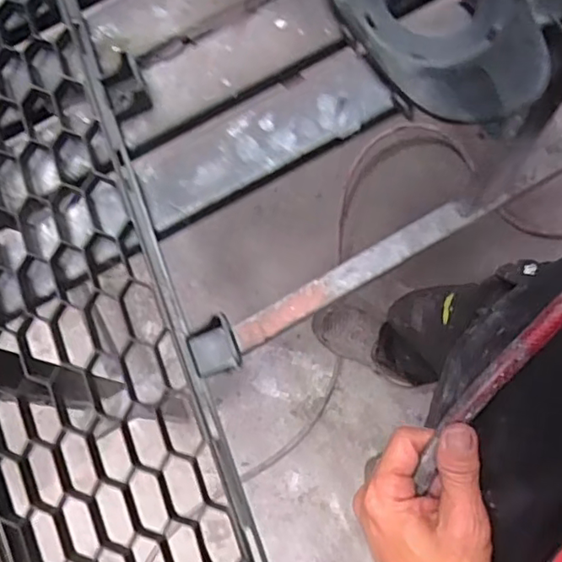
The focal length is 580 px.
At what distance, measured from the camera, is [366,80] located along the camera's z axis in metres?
0.457

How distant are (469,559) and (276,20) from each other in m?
0.403

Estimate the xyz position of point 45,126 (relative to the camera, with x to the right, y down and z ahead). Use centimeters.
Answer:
(-18.7, -12.2, 45.2)

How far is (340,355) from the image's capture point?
133.0 cm

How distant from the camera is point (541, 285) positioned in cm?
36.5

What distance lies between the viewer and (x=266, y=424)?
129.9 cm

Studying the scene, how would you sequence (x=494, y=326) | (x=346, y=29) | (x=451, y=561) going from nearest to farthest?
1. (x=451, y=561)
2. (x=494, y=326)
3. (x=346, y=29)

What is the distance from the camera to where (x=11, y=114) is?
1.488 feet

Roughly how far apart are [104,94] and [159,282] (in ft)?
0.508

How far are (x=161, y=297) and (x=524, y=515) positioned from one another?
0.263 m

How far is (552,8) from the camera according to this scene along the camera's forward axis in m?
0.454

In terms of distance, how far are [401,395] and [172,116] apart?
996mm

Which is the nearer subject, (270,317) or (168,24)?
(168,24)

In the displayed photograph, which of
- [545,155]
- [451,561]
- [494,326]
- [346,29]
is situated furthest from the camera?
[545,155]

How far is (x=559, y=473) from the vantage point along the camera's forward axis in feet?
0.910

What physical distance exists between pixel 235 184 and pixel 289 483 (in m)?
0.984

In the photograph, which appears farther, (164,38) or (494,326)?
(164,38)

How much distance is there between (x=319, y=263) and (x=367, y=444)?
427 mm

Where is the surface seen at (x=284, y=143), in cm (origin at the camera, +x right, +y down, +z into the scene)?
(0.2, -10.7, 44.7)

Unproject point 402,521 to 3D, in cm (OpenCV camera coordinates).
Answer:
(6.9, 13.9, 34.3)

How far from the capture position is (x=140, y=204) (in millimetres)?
431

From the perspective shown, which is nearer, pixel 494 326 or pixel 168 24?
pixel 494 326

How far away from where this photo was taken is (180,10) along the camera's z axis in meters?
0.470
